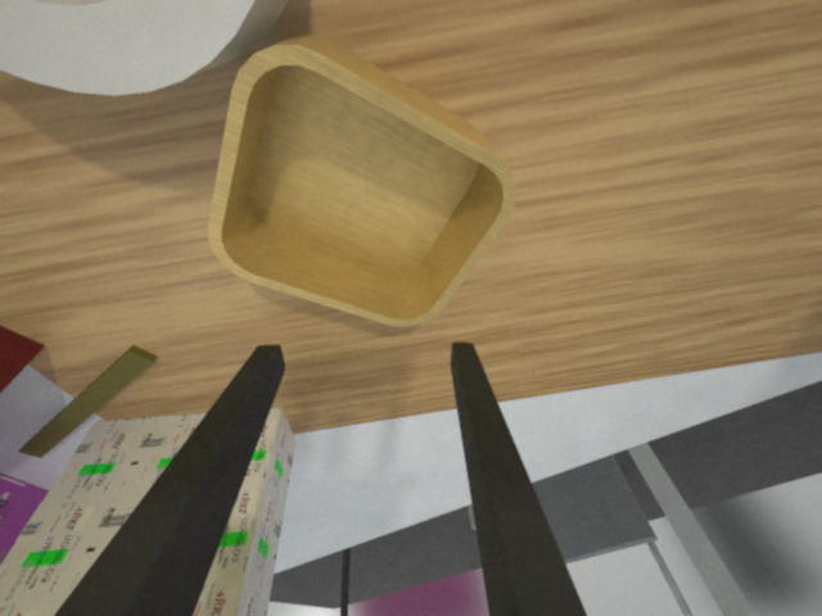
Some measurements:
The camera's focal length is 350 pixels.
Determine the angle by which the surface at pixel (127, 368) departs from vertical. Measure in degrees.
90°
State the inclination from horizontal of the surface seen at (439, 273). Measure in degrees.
90°
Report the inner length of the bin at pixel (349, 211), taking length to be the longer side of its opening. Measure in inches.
3.6 in
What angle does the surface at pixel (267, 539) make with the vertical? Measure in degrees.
0°
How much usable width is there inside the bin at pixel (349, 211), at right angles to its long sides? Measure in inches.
3.1 in
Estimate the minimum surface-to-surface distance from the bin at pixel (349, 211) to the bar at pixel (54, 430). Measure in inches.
5.1 in
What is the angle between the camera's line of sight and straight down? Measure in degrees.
41°
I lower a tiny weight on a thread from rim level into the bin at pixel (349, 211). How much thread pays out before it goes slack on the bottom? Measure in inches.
1.6 in
